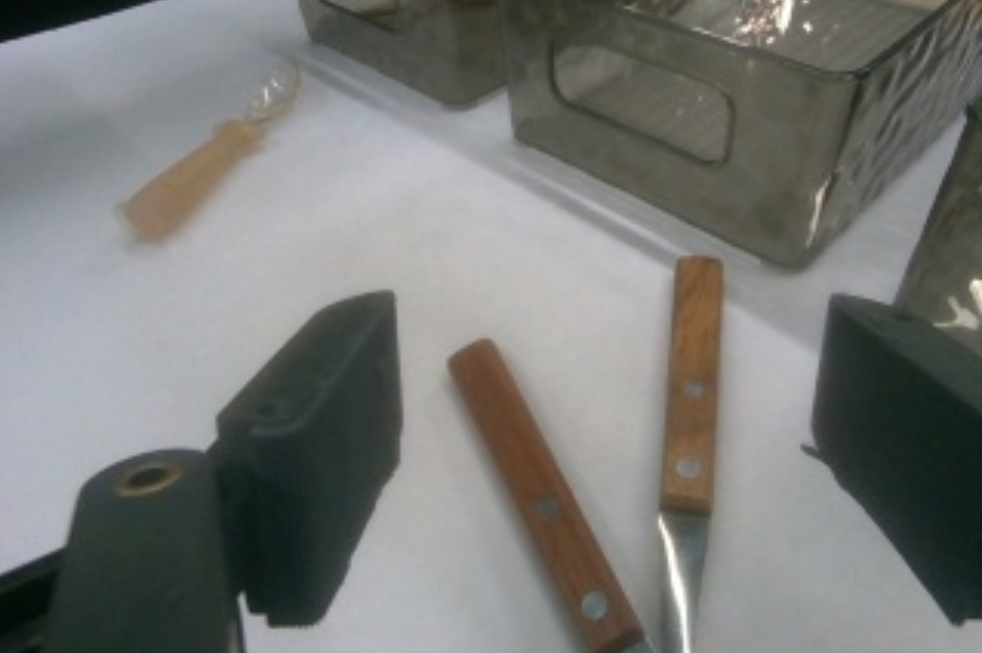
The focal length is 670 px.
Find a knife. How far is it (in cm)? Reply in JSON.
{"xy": [589, 592], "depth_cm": 15.2}
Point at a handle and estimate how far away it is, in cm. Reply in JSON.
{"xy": [700, 272], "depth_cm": 22.7}
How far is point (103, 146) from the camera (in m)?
0.332
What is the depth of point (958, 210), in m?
0.180
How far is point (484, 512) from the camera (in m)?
0.180
